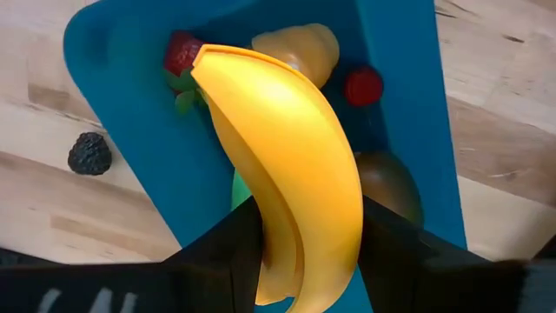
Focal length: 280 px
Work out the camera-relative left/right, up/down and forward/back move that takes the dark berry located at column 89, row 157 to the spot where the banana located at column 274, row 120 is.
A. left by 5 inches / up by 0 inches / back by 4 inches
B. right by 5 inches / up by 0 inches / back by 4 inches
B
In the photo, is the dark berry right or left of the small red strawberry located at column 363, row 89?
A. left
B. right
A
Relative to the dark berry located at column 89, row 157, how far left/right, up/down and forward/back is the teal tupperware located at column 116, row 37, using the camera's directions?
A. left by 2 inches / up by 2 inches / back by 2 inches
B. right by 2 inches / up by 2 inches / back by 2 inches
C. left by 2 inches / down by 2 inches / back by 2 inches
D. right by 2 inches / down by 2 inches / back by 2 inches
B
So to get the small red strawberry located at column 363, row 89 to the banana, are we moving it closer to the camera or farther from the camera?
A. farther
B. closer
B
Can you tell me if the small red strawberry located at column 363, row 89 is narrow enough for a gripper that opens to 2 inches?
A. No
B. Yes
B
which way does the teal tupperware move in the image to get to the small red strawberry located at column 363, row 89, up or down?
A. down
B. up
A
